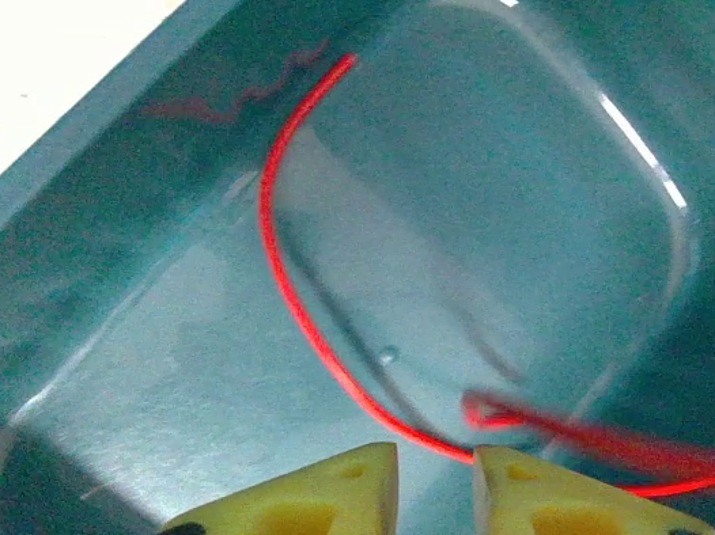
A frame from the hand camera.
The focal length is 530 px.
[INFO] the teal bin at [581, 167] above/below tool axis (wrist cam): Up: 2.7cm.
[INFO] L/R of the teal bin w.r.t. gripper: Right.
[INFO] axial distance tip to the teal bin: 10.3cm.
